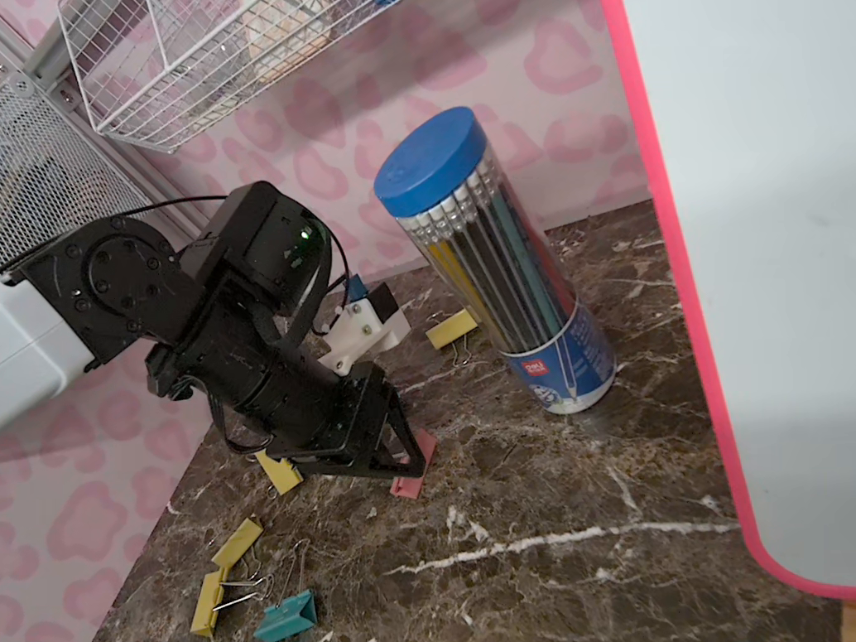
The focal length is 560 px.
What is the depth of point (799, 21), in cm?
14.4
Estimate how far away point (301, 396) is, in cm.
37.1
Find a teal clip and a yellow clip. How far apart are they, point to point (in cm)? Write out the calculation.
Teal clip: pixel (286, 618), depth ~ 44.1 cm
Yellow clip: pixel (435, 335), depth ~ 54.5 cm
Difference in the image plane ~ 24.5 cm
Depth difference = 54.5 - 44.1 = 10.4 cm
Total distance = sqrt(difference in the image plane**2 + depth difference**2) = sqrt(24.5**2 + 10.4**2) = 26.6 cm
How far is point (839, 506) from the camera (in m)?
0.199
